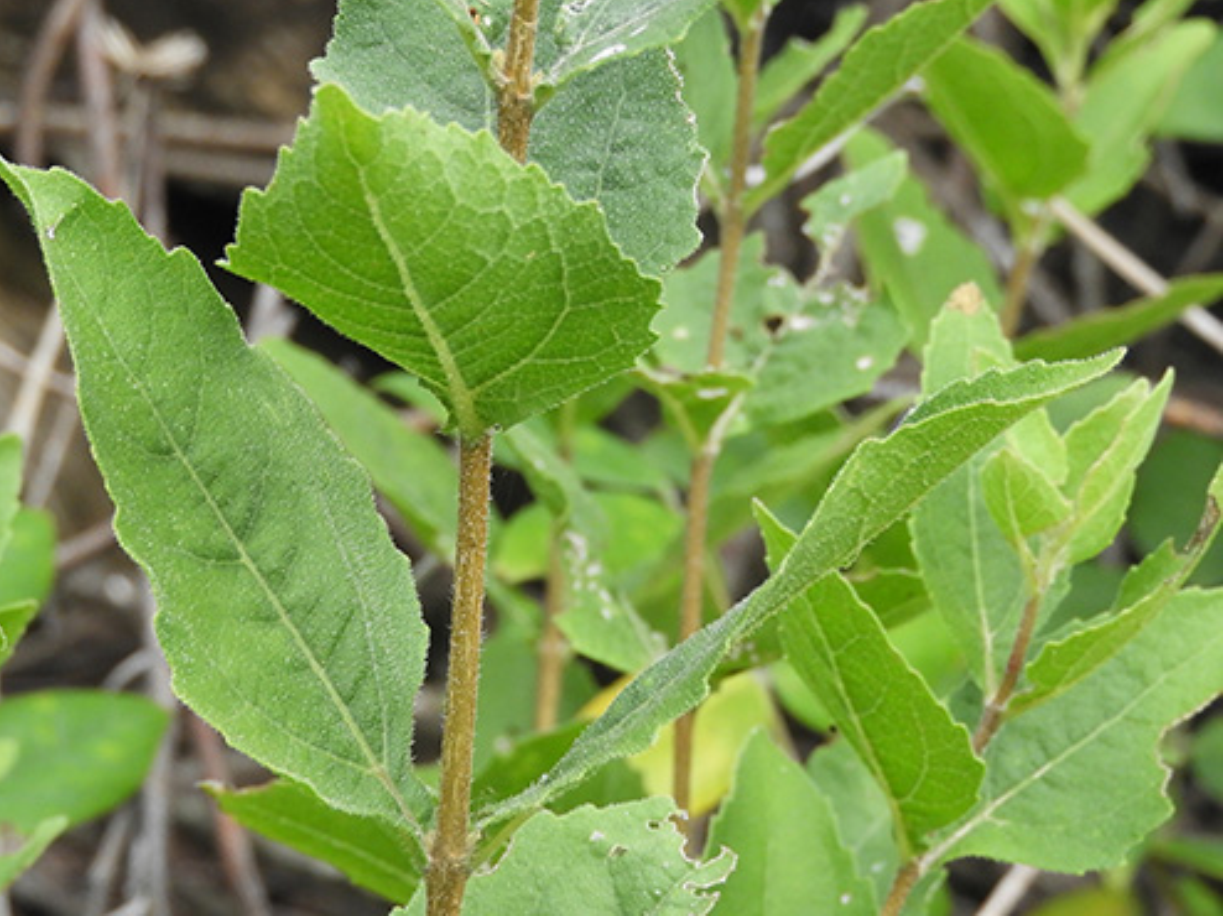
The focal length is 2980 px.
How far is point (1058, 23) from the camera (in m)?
0.515
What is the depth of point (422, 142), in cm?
27.6
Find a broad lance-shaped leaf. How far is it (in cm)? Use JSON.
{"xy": [238, 511], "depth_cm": 30.3}
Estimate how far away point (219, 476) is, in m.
0.302
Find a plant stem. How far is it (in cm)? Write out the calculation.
Pixel: (719, 345)
Opposite edges: (689, 835), (748, 18)
Size in pixels = sqrt((748 - 689)**2 + (835 - 18)**2) = 819 px
Actual size ~ 10.9 cm
Distance from the camera = focal length * actual size / size in pixels = 2980 * 10.9 / 819 = 39.7 cm
